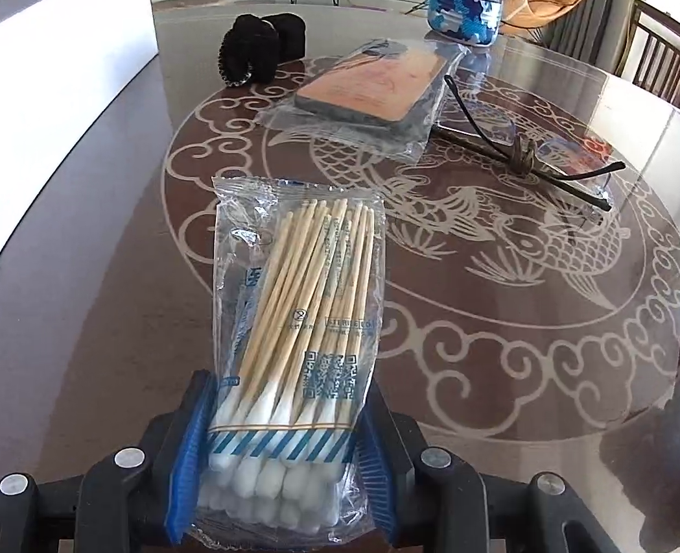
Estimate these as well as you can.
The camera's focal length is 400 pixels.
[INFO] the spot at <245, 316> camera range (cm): 11.0
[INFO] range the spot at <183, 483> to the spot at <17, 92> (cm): 20.5
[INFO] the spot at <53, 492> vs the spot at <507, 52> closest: spot at <53, 492>
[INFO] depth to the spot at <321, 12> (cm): 42.4
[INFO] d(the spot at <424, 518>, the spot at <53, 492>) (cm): 7.5
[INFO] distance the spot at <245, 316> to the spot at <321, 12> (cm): 46.6
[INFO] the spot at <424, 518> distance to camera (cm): 6.5
